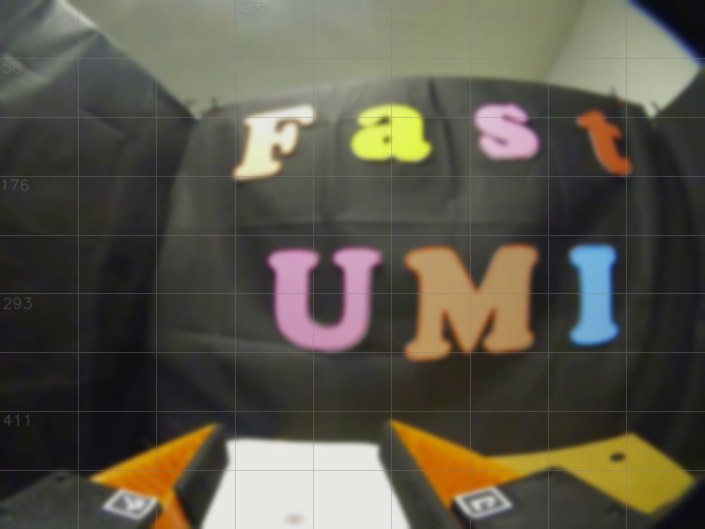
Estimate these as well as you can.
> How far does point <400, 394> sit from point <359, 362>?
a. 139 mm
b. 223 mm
a.
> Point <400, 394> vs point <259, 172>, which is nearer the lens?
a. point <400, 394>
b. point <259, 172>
a.
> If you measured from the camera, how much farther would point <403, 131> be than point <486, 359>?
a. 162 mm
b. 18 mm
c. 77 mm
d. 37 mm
a.
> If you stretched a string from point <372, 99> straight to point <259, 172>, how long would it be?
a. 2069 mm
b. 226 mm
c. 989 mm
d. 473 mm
d.
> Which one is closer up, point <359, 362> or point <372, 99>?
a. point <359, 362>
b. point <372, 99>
a.
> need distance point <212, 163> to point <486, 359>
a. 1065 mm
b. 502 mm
a.
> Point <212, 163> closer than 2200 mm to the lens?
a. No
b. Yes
b.
